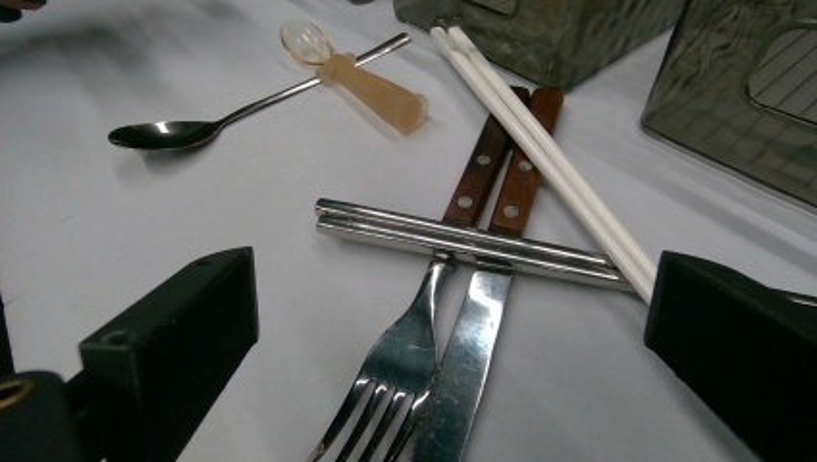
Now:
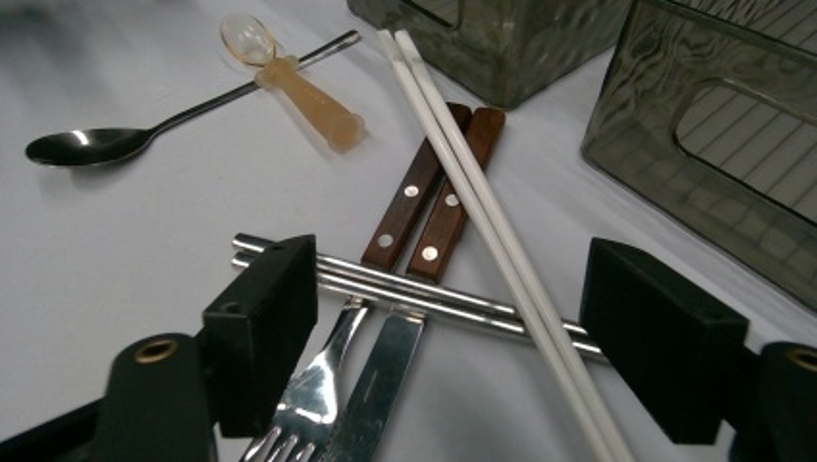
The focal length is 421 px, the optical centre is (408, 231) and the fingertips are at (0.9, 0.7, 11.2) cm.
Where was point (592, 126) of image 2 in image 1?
[652, 99]
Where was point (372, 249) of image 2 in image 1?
[453, 209]
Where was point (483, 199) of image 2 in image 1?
[556, 164]
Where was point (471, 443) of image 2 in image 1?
[573, 386]
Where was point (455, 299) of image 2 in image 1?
[542, 251]
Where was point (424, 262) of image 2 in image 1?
[506, 219]
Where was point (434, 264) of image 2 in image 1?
[516, 220]
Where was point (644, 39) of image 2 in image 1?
[705, 10]
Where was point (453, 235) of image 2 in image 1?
[530, 195]
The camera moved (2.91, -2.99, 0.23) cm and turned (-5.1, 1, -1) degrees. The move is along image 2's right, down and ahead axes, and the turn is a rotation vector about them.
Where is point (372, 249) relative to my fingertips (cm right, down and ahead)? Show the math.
Match in image 1: (453, 209)
Lens distortion: small
Without the rotation = (453, 209) rotated by (5.1, -1, 1) degrees = (447, 172)
Parallax in y = 172 - 249 = -77 px
Pixels from centre = 172 - 231 = -59 px
Depth = (focal length · move down - pixels from centre · move ahead) / parallax = (421 · (-2.99) - (-59) · 0.23) / (-77) = (-1258.79 - (-13.57)) / (-77) = -1245.22 / (-77) = 16.2 cm
Right of the camera = (x - centre x) · depth / focal length = (372 - 408) · 16.2 / 421 = -1.4 cm
Down from the camera = (y - centre y) · depth / focal length = (249 - 231) · 16.2 / 421 = 0.7 cm
From the fingertips = (right, down, depth) - fingertips = (-1.4, 0.7, 16.2) - (0.9, 0.7, 11.2) = (-2.3, 0.0, 5.0) cm
Would closing now pinch that exact spot? no
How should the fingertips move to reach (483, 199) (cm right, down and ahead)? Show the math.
Match in image 1: (556, 164)
Lens distortion: small
Without the rotation = (556, 164) rotated by (5.1, -1, 1) degrees = (552, 128)
Parallax in y = 128 - 199 = -71 px
Pixels from centre = 128 - 231 = -103 px
Depth = (focal length · move down - pixels from centre · move ahead) / parallax = (421 · (-2.99) - (-103) · 0.23) / (-71) = (-1258.79 - (-23.69)) / (-71) = -1235.1 / (-71) = 17.4 cm
Right of the camera = (x - centre x) · depth / focal length = (483 - 408) · 17.4 / 421 = 3.1 cm
Down from the camera = (y - centre y) · depth / focal length = (199 - 231) · 17.4 / 421 = -1.3 cm
From the fingertips = (right, down, depth) - fingertips = (3.1, -1.3, 17.4) - (0.9, 0.7, 11.2) = (2.2, -2.0, 6.2) cm
Would closing now pinch that exact spot? no
